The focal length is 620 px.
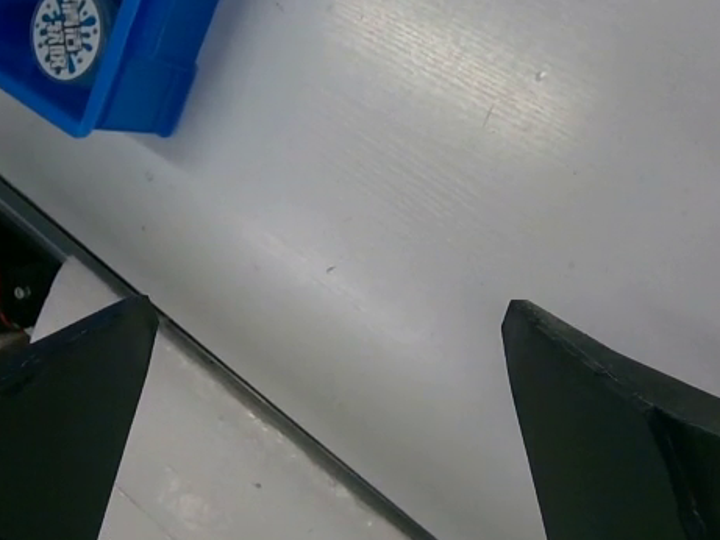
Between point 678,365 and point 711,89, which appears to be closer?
point 711,89

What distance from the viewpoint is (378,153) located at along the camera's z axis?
1.254 feet

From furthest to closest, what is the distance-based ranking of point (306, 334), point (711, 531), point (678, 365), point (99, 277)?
point (99, 277) > point (306, 334) > point (678, 365) > point (711, 531)

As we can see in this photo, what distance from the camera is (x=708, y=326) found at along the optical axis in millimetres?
323

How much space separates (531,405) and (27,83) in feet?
1.300

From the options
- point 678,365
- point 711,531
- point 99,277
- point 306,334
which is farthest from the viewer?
point 99,277

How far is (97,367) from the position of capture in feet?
0.389

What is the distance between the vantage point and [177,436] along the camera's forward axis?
47.4 cm

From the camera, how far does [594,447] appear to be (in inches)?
3.82

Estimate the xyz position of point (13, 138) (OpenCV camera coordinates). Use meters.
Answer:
(-0.297, -0.113, 0.510)

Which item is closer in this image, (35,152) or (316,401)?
(316,401)

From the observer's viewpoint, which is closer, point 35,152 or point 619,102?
point 619,102

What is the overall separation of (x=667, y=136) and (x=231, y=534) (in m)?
0.400

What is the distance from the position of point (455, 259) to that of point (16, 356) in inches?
11.58

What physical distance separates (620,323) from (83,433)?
0.981 ft

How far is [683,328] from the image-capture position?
1.077 ft

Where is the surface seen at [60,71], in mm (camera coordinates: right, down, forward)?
(-192, -127, 380)

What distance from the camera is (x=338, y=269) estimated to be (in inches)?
15.93

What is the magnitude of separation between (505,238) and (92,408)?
281 mm

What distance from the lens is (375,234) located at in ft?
1.282

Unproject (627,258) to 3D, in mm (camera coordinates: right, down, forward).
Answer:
(145, -7, 334)

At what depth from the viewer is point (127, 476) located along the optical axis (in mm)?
504

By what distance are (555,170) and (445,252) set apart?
0.260 feet
